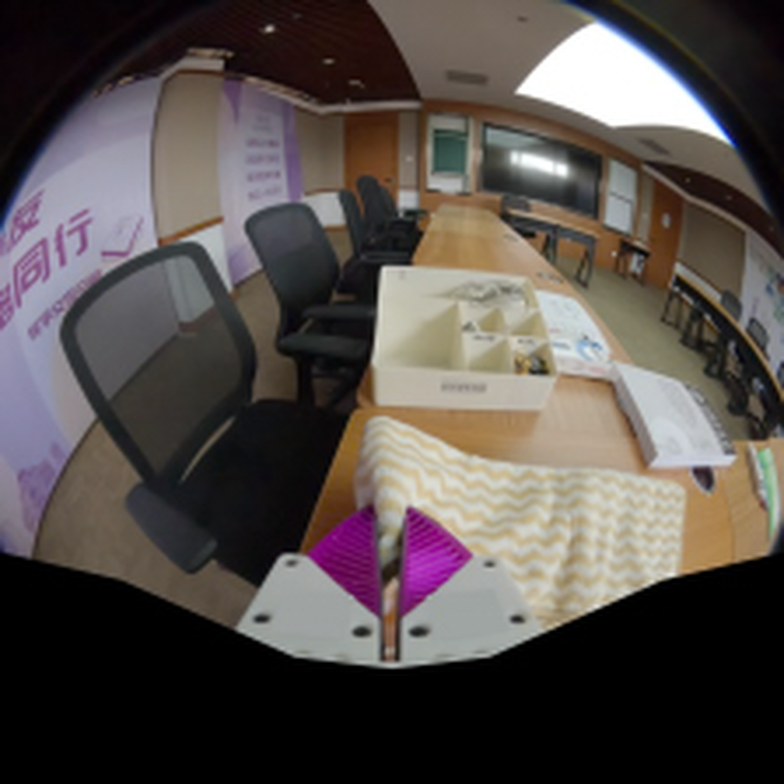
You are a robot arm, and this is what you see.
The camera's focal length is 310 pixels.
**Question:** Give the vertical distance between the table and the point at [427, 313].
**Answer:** roughly 0.07 m

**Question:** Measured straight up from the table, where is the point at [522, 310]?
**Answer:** roughly 0.09 m

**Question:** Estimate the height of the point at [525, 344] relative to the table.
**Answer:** roughly 0.07 m

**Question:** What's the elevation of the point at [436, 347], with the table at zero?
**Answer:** roughly 0.03 m

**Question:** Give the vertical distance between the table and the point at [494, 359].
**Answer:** roughly 0.05 m

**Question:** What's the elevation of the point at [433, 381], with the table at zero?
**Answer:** roughly 0.04 m

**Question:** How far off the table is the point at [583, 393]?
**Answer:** roughly 0.00 m

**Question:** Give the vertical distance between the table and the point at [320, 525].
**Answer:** roughly 0.00 m

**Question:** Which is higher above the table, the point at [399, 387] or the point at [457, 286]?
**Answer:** the point at [457, 286]

